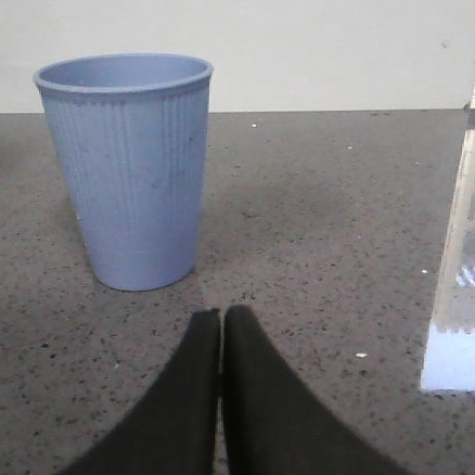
[request] Current distance from fingertips to the cup? Report lengths in cm.
[reply] 13.2 cm
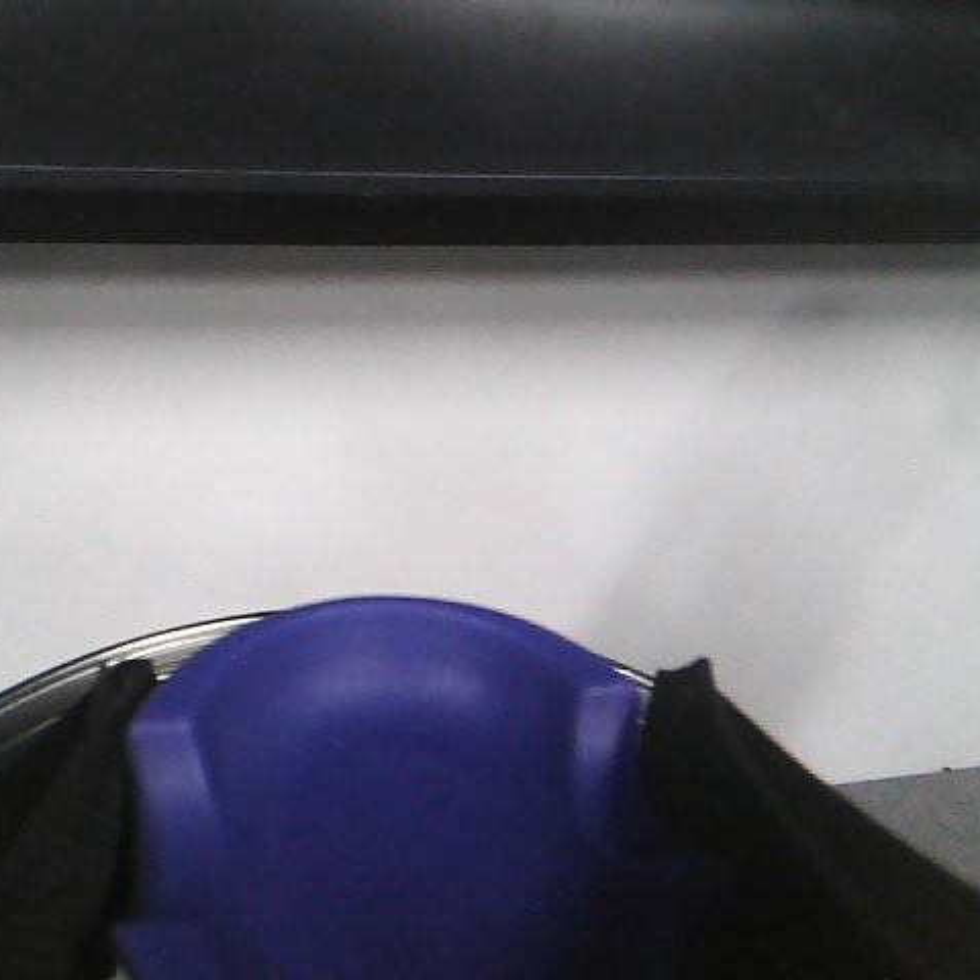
[request] Current distance from fingertips to the rounded blue knob @ (393, 799)? Report lengths in cm.
[reply] 0.9 cm
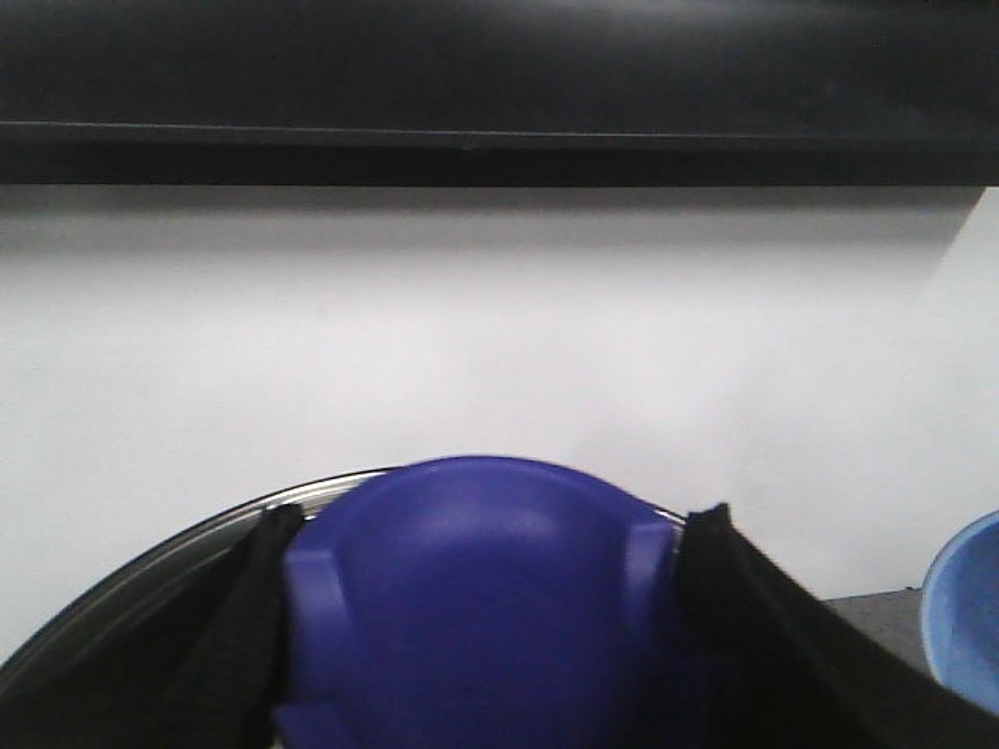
[request] Current distance from fingertips to the blue lid knob @ (483, 626)? Report lengths in cm.
[reply] 1.1 cm
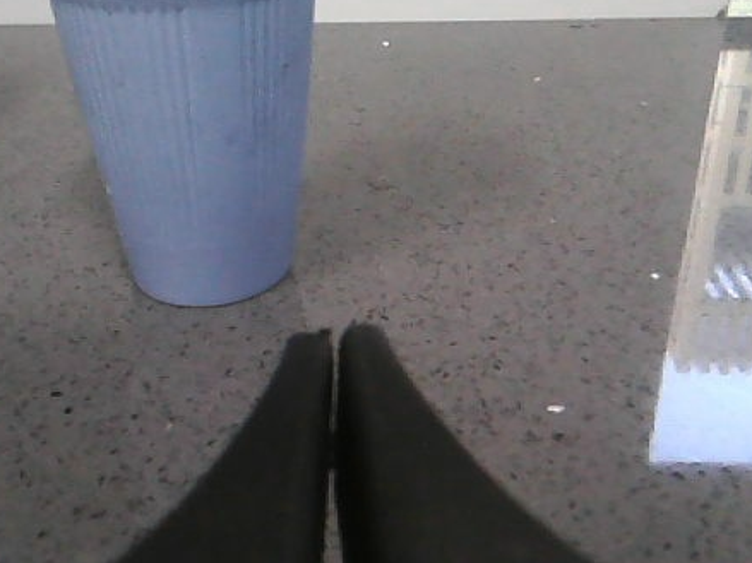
[request] Current distance from fingertips to the pale blue ribbed cup? Report lengths in cm.
[reply] 13.3 cm
